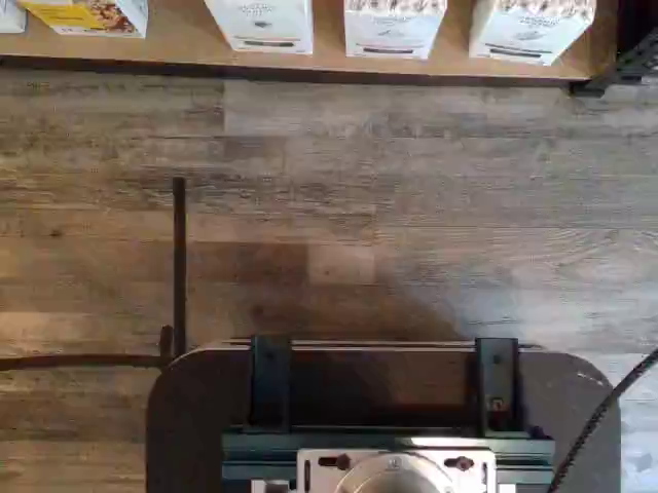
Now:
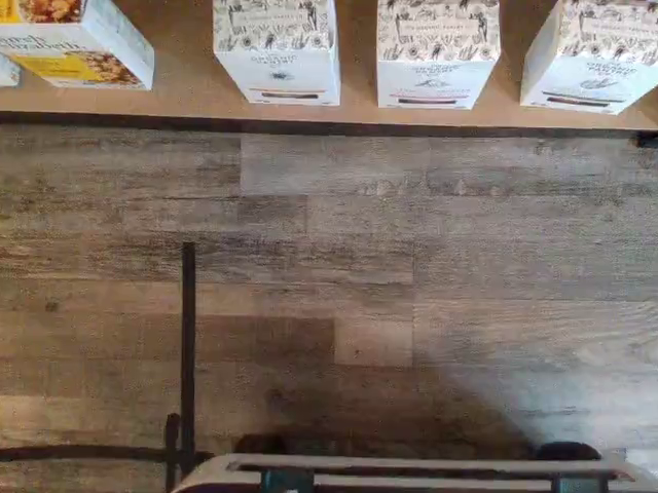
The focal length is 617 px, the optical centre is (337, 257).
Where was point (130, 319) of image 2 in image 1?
[126, 245]
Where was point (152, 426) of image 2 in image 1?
[148, 337]
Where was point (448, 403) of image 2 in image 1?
[405, 315]
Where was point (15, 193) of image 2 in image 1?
[21, 132]
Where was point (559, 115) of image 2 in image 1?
[502, 66]
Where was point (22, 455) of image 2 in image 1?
[30, 364]
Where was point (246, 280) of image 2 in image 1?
[230, 211]
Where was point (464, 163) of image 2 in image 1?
[421, 109]
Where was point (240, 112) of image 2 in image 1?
[224, 59]
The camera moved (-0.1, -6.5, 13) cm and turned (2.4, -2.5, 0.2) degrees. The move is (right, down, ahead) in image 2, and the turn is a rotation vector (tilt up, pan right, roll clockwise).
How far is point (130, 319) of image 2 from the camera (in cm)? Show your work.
Same point in image 1: (126, 245)
Lens distortion: small
Without the rotation = (126, 245) rotated by (-2.4, 2.5, -0.2) degrees = (156, 272)
Disparity in y = 272 - 319 = -47 px
Pixels from centre = 272 - 257 = 15 px
Depth = (focal length * move down - pixels from centre * move ahead) / disparity = (617 * (-6.5) - 15 * 13) / (-47) = (-4010.5 - 195) / (-47) = -4205.5 / (-47) = 89.5 cm
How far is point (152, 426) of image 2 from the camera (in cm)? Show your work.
Same point in image 1: (148, 337)
Lens distortion: small
Without the rotation = (148, 337) rotated by (-2.4, 2.5, -0.2) degrees = (176, 363)
Disparity in y = 363 - 426 = -63 px
Pixels from centre = 363 - 257 = 106 px
Depth = (focal length * move down - pixels from centre * move ahead) / disparity = (617 * (-6.5) - 106 * 13) / (-63) = (-4010.5 - 1378) / (-63) = -5388.5 / (-63) = 85.5 cm
